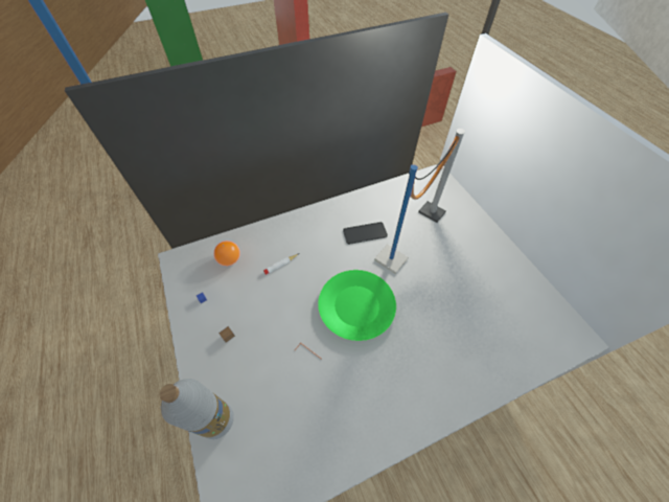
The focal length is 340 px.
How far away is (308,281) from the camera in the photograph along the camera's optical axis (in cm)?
110.2

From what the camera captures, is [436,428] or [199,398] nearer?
[199,398]

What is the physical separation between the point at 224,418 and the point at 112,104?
889mm

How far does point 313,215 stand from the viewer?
126.2 cm

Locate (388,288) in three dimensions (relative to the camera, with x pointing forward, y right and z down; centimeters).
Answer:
(106.4, 16.9, 11.6)

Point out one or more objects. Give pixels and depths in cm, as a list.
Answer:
- bottle (195, 409): 65.9 cm
- plate (356, 304): 105.1 cm
- phone (365, 232): 120.7 cm

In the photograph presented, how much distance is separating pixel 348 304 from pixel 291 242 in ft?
1.028

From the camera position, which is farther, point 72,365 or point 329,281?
point 72,365

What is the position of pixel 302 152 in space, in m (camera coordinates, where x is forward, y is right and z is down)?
(1.340, -0.126, -0.391)

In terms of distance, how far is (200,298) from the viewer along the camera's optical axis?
3.418 ft

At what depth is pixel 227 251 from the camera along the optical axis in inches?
42.58

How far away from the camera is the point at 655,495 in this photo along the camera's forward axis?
1.407 meters

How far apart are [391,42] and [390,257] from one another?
2.372 feet

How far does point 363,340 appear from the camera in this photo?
965mm

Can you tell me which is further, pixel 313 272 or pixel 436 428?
pixel 313 272

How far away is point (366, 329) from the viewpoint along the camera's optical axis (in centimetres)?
99.9

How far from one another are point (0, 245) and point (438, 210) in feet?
8.648

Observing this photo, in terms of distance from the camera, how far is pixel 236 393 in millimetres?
906
